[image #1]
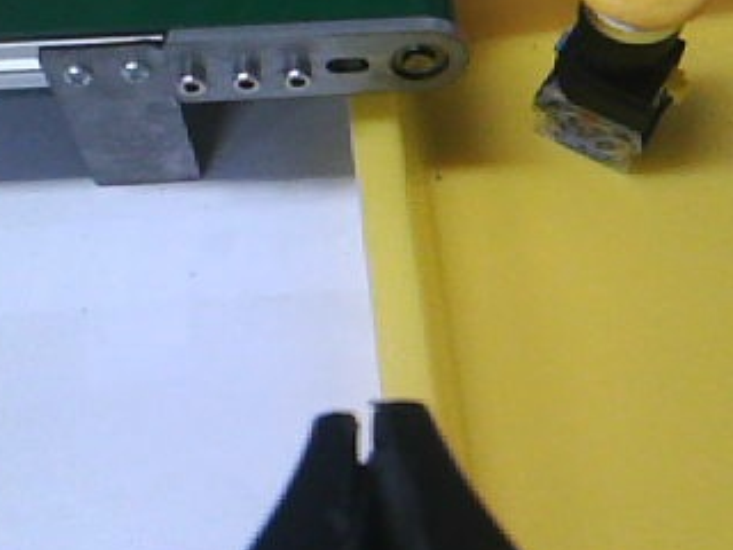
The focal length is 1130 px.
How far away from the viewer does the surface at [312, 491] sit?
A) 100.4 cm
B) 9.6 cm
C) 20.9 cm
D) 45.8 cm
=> B
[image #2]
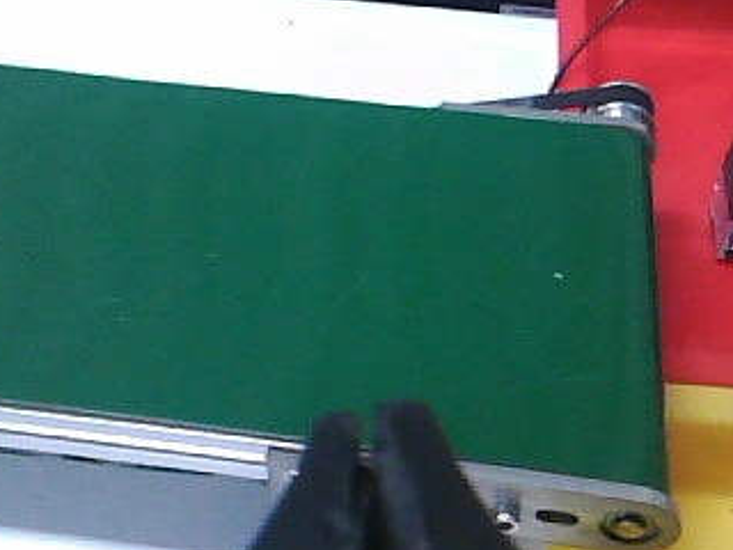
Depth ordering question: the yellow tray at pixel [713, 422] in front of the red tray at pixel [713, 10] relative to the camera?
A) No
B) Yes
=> B
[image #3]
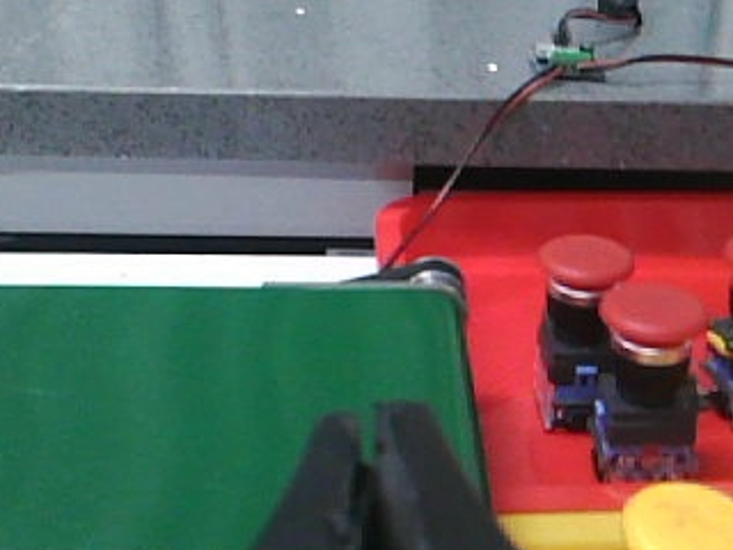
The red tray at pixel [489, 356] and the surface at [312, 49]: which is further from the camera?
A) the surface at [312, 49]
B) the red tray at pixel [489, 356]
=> A
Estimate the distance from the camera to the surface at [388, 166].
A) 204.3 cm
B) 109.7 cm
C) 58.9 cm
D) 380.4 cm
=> C
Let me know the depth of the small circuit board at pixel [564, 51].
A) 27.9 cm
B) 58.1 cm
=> B
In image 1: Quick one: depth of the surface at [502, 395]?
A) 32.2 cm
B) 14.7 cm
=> A
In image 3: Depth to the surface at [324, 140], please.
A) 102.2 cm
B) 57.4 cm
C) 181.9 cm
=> B
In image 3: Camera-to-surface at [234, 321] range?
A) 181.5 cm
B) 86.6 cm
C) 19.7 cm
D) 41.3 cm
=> D
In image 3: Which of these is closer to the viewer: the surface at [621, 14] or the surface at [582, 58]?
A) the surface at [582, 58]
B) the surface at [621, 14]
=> A
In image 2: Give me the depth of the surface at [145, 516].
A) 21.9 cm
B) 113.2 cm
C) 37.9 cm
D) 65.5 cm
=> C
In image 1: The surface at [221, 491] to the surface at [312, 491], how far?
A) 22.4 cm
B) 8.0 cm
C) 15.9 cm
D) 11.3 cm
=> A
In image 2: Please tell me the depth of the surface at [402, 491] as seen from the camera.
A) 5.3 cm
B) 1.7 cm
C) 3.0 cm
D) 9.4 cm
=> D
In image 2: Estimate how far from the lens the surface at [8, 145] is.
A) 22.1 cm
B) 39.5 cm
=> B
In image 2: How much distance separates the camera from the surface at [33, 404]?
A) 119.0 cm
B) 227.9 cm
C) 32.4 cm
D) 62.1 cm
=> C
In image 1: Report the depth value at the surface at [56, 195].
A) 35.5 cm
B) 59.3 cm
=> A
